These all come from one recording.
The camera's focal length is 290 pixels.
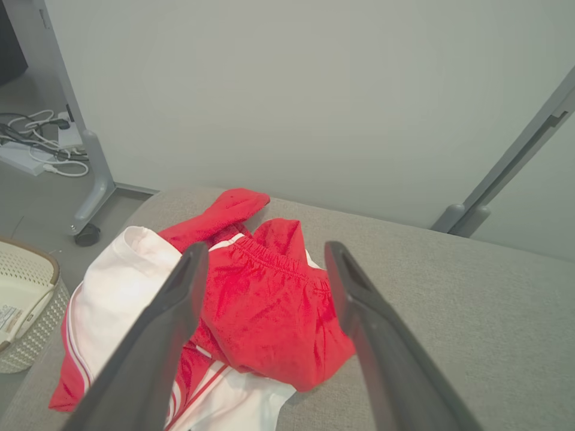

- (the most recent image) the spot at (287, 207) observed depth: 0.475 metres
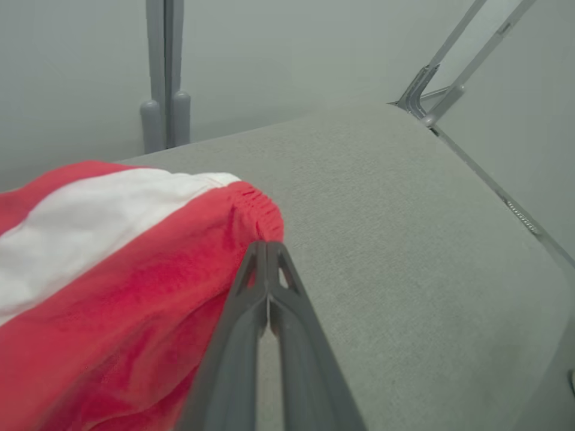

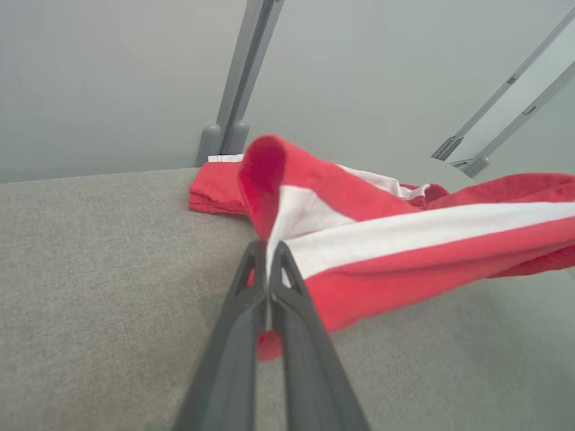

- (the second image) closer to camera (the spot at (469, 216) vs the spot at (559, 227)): The spot at (469, 216)
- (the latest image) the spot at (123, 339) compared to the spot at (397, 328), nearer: The spot at (123, 339)
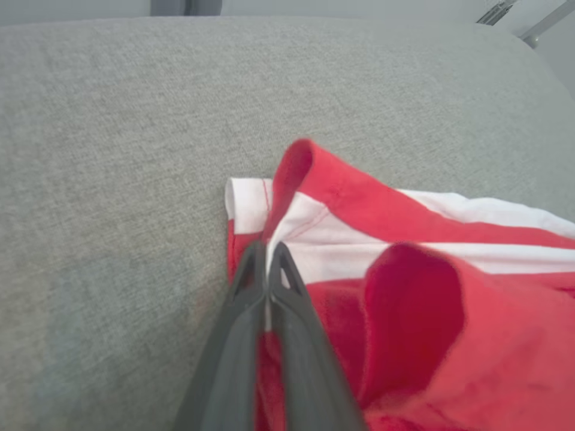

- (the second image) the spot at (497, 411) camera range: 0.305 metres
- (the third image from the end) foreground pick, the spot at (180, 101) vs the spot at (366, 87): The spot at (180, 101)
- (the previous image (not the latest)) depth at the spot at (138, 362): 0.161 metres
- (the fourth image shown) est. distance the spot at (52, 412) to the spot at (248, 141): 0.110 metres
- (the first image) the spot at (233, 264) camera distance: 0.243 metres
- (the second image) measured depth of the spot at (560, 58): 0.846 metres
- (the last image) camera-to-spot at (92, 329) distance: 0.076 metres
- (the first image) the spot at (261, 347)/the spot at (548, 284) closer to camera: The spot at (261, 347)
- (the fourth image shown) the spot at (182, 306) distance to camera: 0.089 metres
